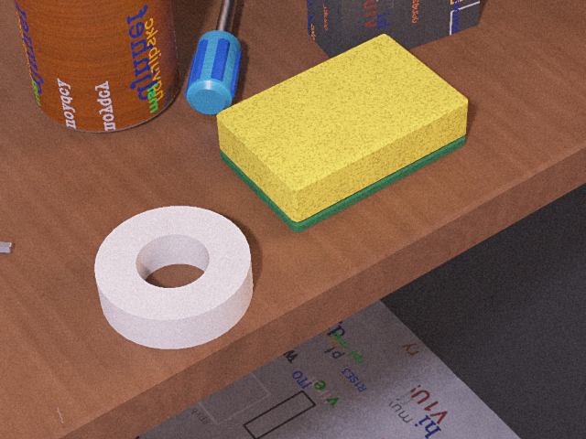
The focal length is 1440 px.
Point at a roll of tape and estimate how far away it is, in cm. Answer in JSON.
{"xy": [181, 305], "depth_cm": 60.6}
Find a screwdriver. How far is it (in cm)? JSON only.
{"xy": [215, 66], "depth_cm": 70.9}
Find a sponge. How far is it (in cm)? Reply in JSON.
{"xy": [341, 131], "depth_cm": 66.3}
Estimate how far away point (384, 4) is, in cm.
72.0
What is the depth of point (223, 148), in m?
0.686
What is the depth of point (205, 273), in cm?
61.8
